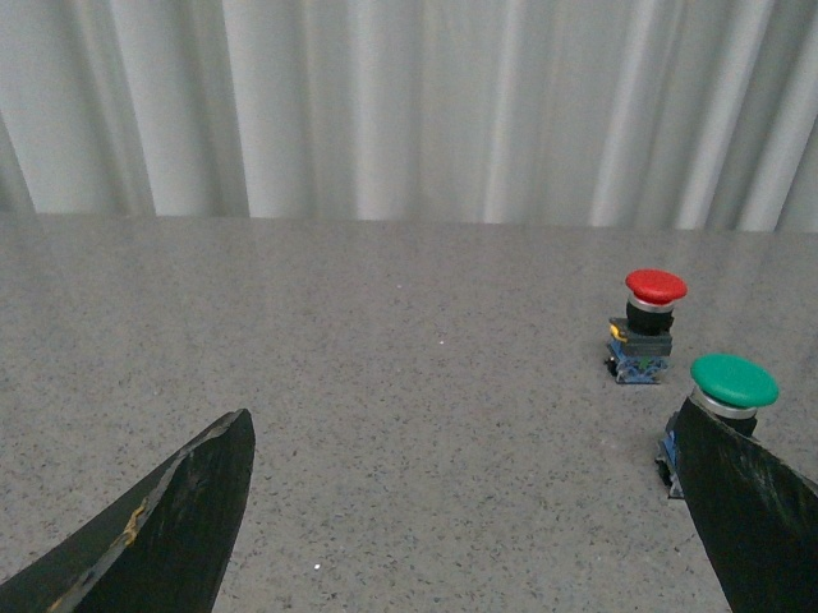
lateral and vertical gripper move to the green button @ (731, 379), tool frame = 15 cm to the right / 8 cm down
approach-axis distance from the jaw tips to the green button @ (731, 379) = 12 cm
